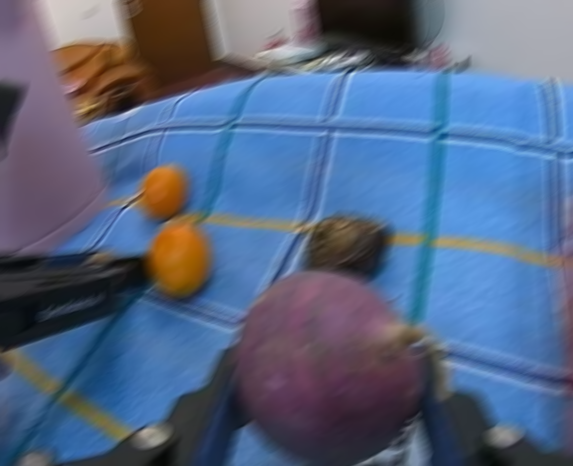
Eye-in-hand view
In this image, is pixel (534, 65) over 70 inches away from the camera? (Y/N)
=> N
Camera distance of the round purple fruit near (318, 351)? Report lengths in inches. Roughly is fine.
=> 3 inches
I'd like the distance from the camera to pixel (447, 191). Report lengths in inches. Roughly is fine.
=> 9 inches
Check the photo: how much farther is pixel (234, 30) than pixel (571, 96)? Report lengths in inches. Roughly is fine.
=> 137 inches
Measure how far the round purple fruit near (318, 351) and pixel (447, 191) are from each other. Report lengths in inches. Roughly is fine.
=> 7 inches
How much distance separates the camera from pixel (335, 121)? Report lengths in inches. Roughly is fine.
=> 11 inches
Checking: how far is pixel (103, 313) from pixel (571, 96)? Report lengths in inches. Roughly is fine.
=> 12 inches
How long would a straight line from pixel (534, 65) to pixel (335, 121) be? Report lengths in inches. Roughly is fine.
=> 51 inches
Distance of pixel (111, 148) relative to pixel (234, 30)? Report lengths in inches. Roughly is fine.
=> 150 inches
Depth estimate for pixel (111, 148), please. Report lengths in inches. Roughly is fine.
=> 16 inches
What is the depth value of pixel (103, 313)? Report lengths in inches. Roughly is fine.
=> 6 inches
